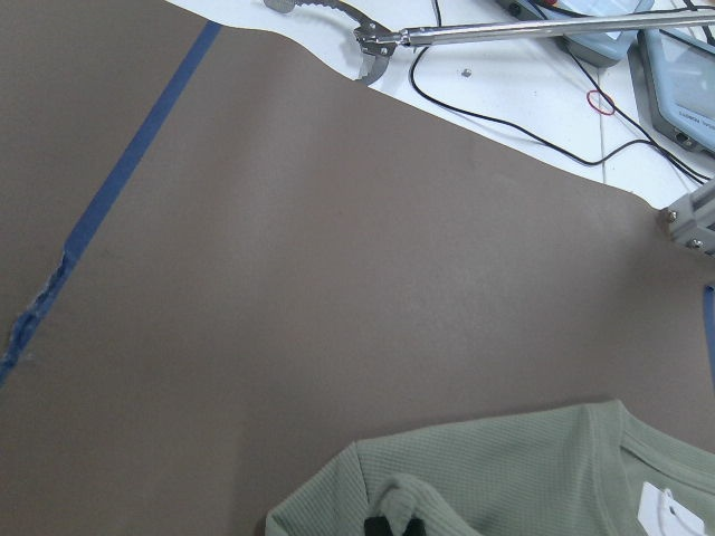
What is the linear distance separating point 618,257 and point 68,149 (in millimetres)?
360

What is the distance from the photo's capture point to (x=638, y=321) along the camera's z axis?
35.0cm

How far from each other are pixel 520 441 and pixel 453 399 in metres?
0.043

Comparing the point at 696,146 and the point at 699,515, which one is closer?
the point at 699,515

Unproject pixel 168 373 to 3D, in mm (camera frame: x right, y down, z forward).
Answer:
(-88, 47, 240)

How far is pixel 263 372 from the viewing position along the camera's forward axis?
25.4 cm

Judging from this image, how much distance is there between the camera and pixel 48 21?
0.313 meters

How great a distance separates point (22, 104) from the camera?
28.2 cm

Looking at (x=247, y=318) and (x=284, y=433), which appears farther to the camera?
(x=247, y=318)

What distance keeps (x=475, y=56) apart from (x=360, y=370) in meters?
0.485

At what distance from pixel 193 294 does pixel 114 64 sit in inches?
6.31

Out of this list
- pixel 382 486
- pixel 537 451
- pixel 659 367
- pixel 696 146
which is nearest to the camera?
pixel 382 486

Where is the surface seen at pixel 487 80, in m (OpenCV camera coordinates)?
(0.151, -0.222, 0.605)

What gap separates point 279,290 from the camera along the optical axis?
0.910 feet

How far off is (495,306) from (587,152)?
37.2 centimetres

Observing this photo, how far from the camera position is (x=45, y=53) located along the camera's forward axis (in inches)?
11.91

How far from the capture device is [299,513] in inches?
9.02

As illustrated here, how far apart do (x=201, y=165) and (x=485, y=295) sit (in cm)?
18.5

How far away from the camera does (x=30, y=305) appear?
0.773 ft

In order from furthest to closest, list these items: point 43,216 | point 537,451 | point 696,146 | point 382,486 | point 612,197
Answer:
point 696,146, point 612,197, point 537,451, point 43,216, point 382,486

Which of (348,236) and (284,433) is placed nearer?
(284,433)

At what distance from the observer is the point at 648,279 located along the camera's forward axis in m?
0.372

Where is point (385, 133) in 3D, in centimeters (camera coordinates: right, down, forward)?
(1.9, -9.5, 35.8)
